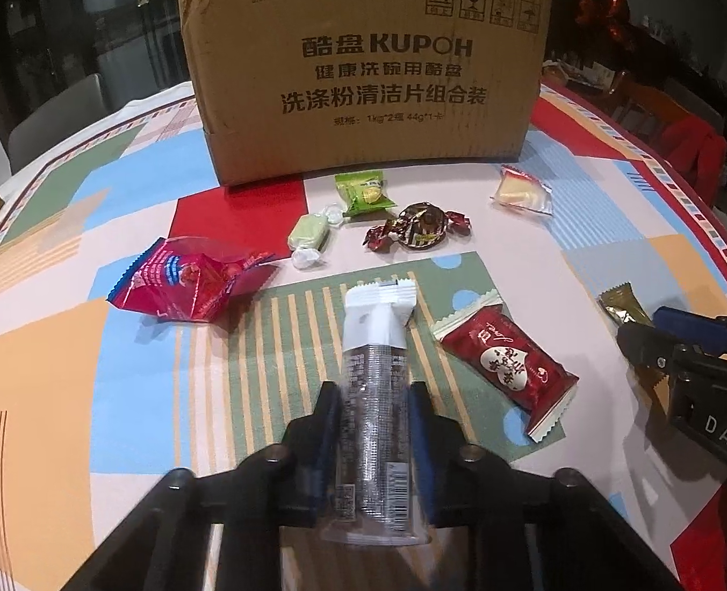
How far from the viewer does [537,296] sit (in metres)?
0.155

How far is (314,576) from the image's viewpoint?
84mm

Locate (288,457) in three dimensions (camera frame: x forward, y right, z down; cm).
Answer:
(7.5, -1.9, 4.1)

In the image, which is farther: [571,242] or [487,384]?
[571,242]

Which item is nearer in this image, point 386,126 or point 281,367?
point 281,367

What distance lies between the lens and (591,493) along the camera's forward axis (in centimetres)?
5.6

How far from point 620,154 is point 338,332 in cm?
38.5

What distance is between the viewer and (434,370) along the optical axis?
0.133m

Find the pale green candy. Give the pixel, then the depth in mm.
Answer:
[310,233], 169 mm

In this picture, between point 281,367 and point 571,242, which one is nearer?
point 281,367

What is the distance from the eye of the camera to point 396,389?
114 mm

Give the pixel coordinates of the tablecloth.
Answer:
[55,372]

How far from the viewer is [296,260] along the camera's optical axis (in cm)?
16.7

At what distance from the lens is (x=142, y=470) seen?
0.342ft

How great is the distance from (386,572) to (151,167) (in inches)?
13.94

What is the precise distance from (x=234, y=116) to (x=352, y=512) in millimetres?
207

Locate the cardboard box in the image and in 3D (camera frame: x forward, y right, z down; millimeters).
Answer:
[366, 77], at (166, 1, -130)

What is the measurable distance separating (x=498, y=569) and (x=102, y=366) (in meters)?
0.189

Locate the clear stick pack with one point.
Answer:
(378, 319)

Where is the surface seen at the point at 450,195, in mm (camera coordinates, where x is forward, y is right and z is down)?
(205, 56, -66)

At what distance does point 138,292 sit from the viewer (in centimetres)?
13.1
